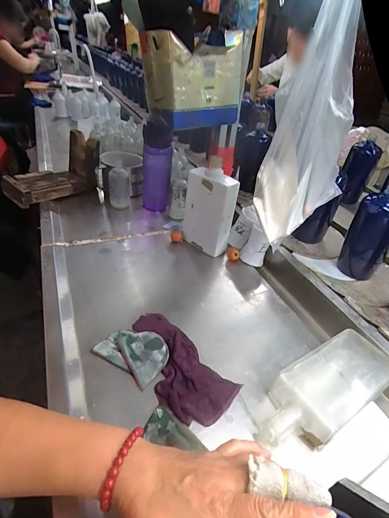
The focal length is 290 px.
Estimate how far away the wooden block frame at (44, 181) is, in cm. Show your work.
Edge pixels: (11, 201), (99, 142)
True span ~ 29.1 cm
Apparent span = sqrt((99 - 11)**2 + (201 - 142)**2) = 106 px
Distance from the camera = focal length * true span / apparent span = 290 * 29.1 / 106 = 79.6 cm
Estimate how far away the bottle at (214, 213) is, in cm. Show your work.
Edge pixels: (217, 156), (203, 252)
True span ~ 21.3 cm
Apparent span = sqrt((217 - 203)**2 + (252 - 156)**2) = 97 px
Distance from the camera = focal length * true span / apparent span = 290 * 21.3 / 97 = 63.7 cm
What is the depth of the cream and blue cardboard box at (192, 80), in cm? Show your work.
Edge pixels: (144, 77), (240, 77)
True span ~ 17.3 cm
Apparent span = 240 - 144 = 96 px
Distance from the camera = focal length * true span / apparent span = 290 * 17.3 / 96 = 52.3 cm
